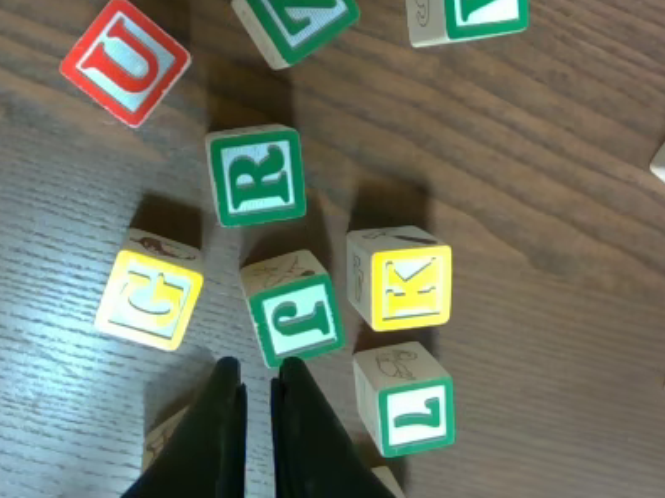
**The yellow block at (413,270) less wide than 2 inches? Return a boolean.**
true

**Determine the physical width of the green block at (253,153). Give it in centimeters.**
3.1

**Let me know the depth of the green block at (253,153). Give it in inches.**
7.1

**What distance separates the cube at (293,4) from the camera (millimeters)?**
172

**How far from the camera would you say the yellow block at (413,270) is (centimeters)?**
19.4

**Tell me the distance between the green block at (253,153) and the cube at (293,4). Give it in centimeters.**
4.9

